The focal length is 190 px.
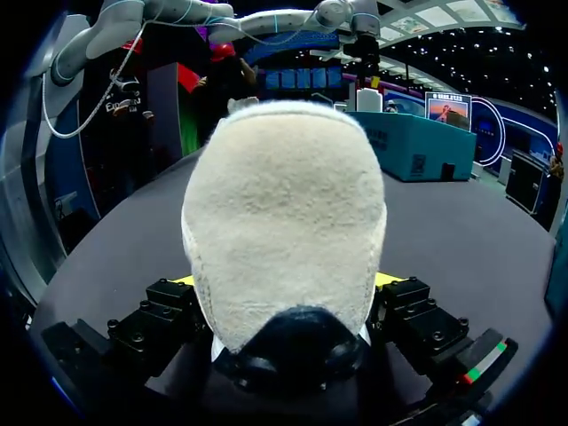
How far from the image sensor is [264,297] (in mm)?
49

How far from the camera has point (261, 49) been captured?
4.70 m

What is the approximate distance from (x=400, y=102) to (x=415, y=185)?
24.150 ft

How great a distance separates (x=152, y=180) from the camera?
41.0 cm

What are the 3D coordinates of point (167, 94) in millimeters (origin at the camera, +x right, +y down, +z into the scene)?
(-3019, -2749, 3409)

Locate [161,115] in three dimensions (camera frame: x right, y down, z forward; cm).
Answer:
(-320.5, -225.3, 362.6)

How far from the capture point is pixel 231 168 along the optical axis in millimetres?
49

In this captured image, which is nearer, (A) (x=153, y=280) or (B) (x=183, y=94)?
(A) (x=153, y=280)

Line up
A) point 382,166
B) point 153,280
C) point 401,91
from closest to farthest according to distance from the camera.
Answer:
point 153,280, point 382,166, point 401,91

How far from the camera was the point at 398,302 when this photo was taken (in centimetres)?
6.2

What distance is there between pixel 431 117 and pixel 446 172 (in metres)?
6.87

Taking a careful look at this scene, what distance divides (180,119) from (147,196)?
15.996 feet

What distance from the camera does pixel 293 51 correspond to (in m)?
4.88

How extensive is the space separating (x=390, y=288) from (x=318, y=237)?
0.169 ft

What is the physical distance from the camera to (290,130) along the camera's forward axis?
47mm

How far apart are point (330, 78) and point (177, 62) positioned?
16.430ft

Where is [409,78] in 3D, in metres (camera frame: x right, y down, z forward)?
(4.604, -4.752, 4.805)

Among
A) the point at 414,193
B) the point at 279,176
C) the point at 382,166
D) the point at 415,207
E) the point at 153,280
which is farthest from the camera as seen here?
the point at 382,166

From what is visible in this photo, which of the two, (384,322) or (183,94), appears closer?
(384,322)

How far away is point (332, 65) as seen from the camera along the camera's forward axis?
5249 mm

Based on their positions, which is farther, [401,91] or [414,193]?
[401,91]

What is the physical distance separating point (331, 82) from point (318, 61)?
3.087ft

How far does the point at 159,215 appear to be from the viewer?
241 mm
